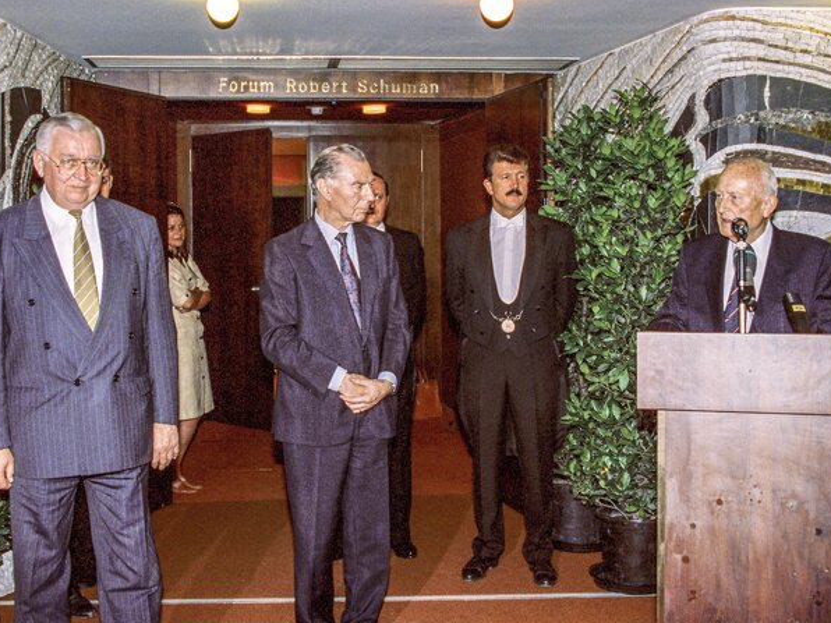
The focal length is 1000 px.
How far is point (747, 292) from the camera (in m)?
2.789
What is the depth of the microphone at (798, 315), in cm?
278.5
